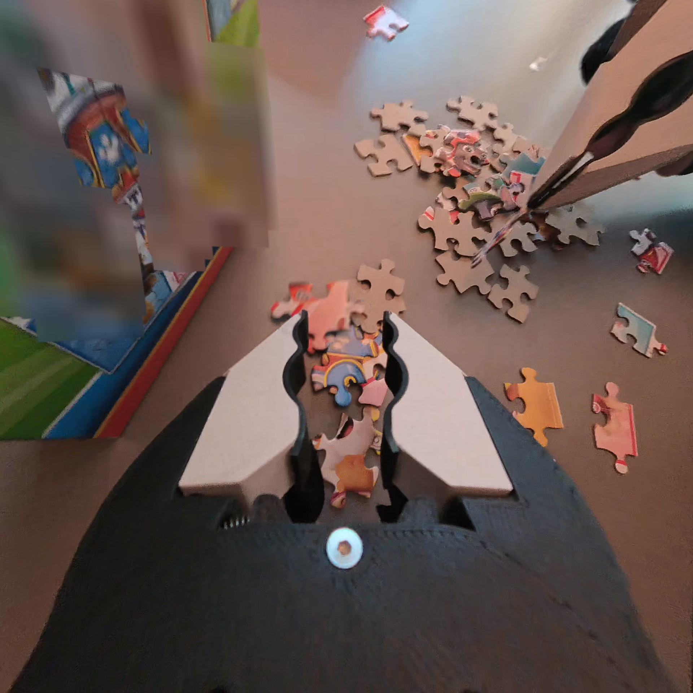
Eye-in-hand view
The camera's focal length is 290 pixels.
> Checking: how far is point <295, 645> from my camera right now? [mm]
Approximately 39 mm
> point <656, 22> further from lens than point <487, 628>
Yes
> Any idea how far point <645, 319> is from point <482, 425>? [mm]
Approximately 282 mm
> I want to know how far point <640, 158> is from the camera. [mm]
Approximately 142 mm
